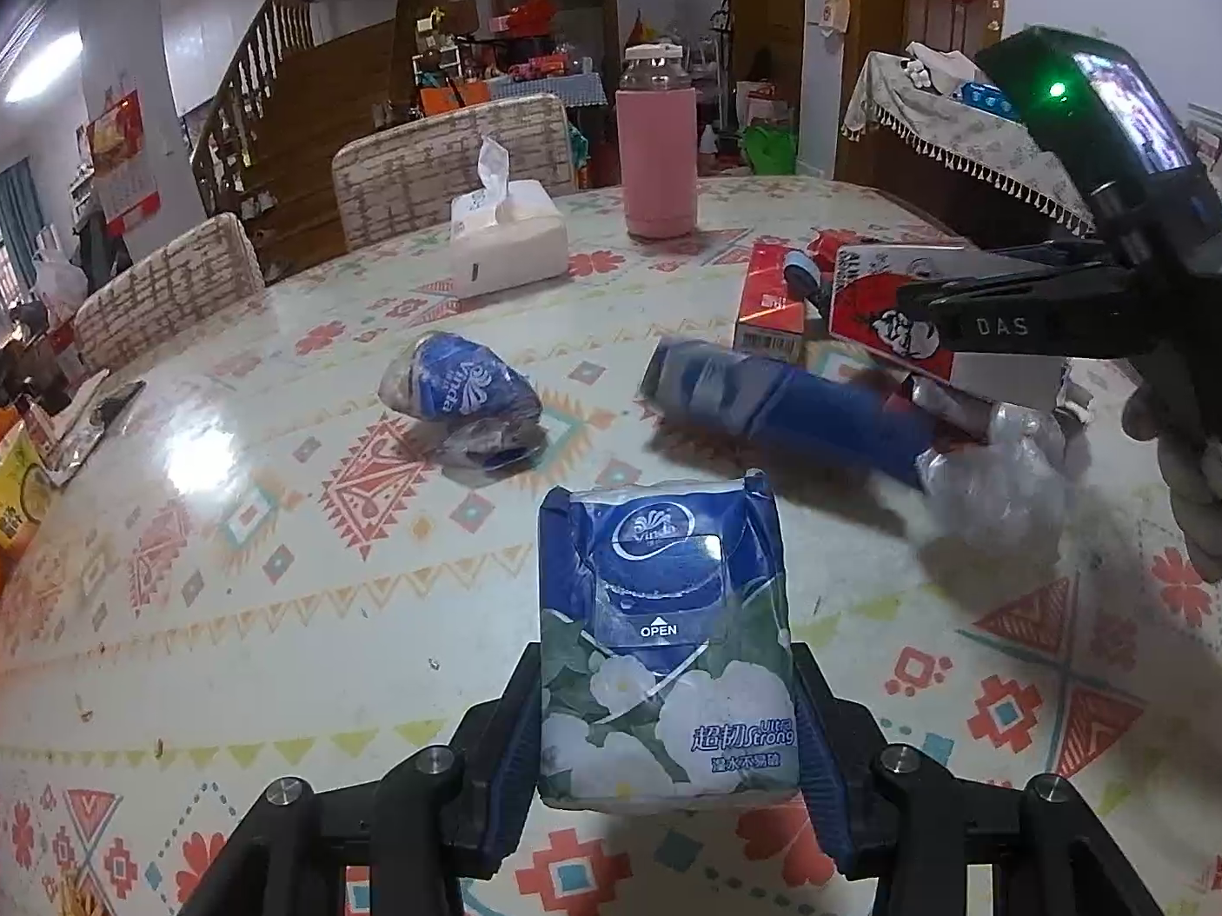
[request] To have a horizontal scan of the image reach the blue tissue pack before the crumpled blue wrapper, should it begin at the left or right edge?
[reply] Right.
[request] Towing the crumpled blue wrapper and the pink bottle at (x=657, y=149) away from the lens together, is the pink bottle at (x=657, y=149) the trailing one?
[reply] No.
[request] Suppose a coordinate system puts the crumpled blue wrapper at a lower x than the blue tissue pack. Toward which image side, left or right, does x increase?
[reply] Right.
